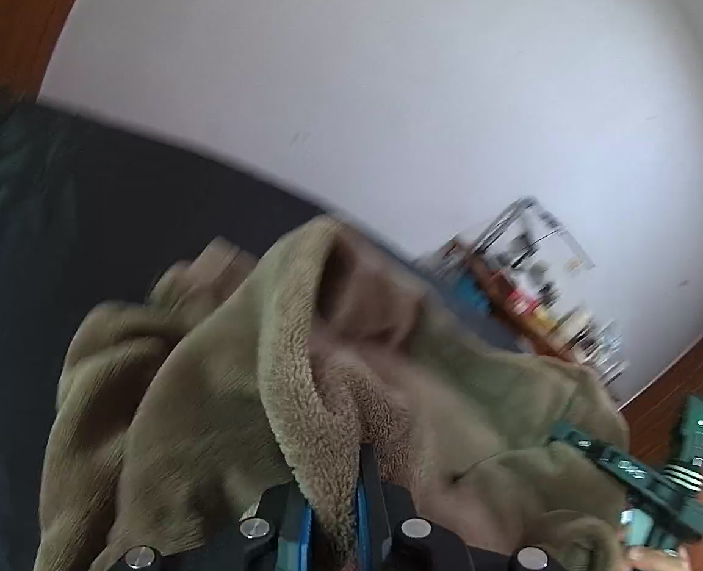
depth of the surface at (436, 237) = 76.0in
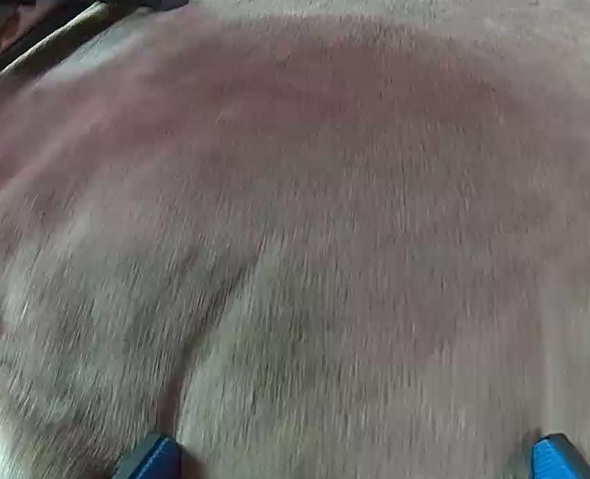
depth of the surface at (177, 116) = 6.8in
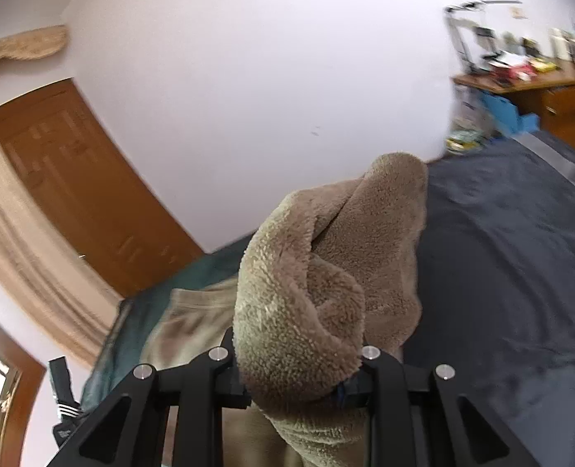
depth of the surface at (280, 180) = 66.5in
